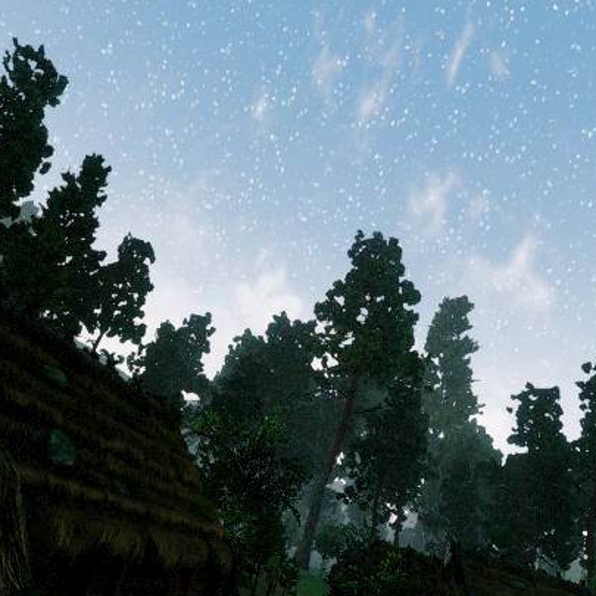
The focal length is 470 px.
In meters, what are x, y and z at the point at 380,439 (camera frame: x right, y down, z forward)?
(11.50, 20.62, 68.98)

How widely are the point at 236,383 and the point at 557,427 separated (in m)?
48.8

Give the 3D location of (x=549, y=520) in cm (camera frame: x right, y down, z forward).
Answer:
(3301, 2985, 6566)

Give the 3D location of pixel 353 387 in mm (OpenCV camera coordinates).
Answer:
(8203, 14093, 73871)

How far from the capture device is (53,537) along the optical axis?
6637 mm

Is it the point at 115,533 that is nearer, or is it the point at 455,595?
the point at 115,533

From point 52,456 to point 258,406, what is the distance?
103 ft

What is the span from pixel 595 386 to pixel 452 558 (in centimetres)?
5121

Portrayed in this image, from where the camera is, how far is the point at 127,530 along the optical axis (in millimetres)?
10317

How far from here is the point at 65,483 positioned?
29.1 feet

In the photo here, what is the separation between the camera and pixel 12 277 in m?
44.8

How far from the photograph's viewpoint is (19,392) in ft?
30.6

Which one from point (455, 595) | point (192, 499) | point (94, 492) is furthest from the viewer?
point (455, 595)

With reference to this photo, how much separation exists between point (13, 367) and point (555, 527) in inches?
2982

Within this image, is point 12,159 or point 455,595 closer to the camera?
point 455,595

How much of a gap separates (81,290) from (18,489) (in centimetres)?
5380

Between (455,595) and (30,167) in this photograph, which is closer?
(455,595)

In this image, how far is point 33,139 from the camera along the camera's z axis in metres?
49.5

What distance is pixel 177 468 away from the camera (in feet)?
52.3

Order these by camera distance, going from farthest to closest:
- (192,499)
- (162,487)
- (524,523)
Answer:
(524,523) → (192,499) → (162,487)

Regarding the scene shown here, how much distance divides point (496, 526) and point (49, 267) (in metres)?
73.3

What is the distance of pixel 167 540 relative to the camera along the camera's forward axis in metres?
11.9

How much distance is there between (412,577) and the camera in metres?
28.2
